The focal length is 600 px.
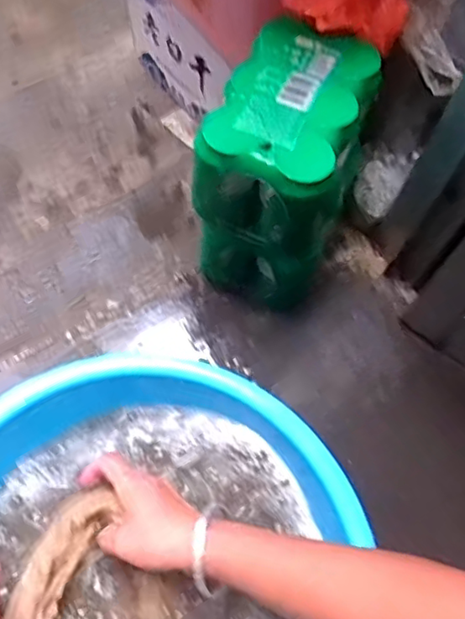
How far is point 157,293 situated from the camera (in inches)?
27.83

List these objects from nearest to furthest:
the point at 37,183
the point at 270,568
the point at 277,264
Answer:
the point at 270,568
the point at 277,264
the point at 37,183

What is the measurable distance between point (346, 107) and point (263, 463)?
1.081 feet

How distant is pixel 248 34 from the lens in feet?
2.116

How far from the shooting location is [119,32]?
109.7 cm

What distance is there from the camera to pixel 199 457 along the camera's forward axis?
557mm

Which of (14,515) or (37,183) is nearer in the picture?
(14,515)

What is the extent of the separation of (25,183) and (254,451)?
1.886 feet

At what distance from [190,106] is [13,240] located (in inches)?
14.02

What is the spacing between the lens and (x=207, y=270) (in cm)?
70.5

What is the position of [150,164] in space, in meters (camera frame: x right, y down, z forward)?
(-0.127, -0.225, 0.916)

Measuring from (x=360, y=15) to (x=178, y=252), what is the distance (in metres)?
0.325

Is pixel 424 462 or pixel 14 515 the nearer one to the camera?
pixel 14 515

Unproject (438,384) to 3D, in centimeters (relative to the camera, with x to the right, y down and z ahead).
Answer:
(22.9, 8.3, 69.3)

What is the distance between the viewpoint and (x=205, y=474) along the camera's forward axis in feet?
1.816

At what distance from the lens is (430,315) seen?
2.281ft

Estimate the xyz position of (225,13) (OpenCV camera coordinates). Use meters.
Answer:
(-0.008, -0.333, 0.658)

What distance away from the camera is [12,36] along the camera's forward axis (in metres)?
1.125

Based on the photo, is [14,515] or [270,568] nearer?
[270,568]

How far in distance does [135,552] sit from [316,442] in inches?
6.83

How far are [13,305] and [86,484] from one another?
0.820 feet

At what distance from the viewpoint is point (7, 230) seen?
0.848 meters

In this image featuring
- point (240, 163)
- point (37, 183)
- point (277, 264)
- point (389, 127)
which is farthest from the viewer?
point (37, 183)
